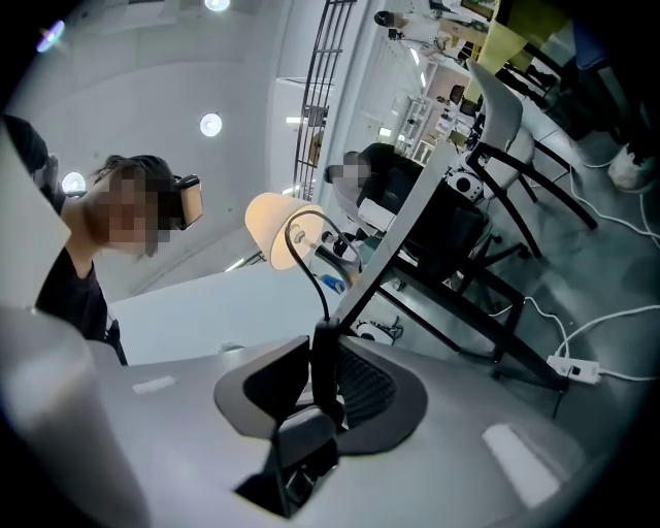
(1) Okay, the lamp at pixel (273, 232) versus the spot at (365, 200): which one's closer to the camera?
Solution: the lamp at pixel (273, 232)
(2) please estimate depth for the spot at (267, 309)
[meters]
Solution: 2.14 m
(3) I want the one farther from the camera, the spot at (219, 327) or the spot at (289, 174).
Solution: the spot at (289, 174)
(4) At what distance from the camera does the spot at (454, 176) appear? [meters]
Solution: 1.52 m
